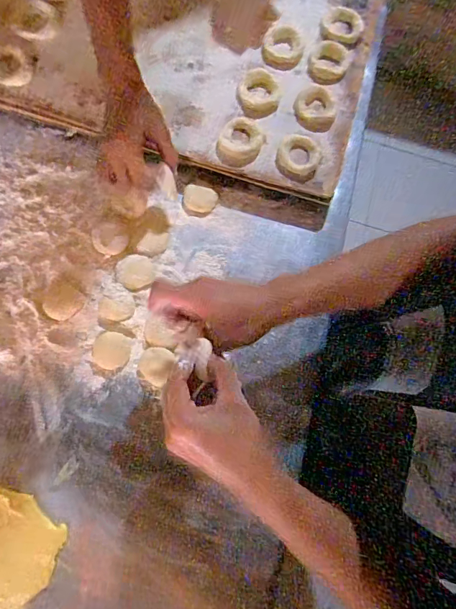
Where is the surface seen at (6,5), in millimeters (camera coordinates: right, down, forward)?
(-304, -410, 571)

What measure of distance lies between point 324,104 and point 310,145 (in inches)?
3.00

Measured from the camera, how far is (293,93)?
59.6cm

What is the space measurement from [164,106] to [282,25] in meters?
0.23

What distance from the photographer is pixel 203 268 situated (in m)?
0.56

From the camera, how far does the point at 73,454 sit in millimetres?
483

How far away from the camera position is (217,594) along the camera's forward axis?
0.43 meters

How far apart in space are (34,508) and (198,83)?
0.58 m

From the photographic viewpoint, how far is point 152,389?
0.51m

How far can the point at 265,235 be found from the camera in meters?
0.58

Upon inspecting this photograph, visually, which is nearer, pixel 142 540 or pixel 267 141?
pixel 142 540

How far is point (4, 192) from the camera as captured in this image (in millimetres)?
559

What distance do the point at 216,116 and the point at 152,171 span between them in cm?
14.1

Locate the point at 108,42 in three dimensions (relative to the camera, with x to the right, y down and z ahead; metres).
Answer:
(-0.174, -0.382, 0.608)

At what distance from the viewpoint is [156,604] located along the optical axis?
1.384 feet

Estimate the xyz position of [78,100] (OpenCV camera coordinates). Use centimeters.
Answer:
(-19.7, -27.0, 55.1)

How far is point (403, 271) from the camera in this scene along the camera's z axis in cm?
45.5

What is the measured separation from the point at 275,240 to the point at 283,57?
27.7cm

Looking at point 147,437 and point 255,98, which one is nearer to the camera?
point 147,437

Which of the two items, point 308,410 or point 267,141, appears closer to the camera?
point 308,410

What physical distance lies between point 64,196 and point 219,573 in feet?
1.63

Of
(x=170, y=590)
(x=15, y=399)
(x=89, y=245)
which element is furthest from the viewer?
(x=89, y=245)

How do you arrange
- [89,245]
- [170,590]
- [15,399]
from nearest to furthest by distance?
1. [170,590]
2. [15,399]
3. [89,245]
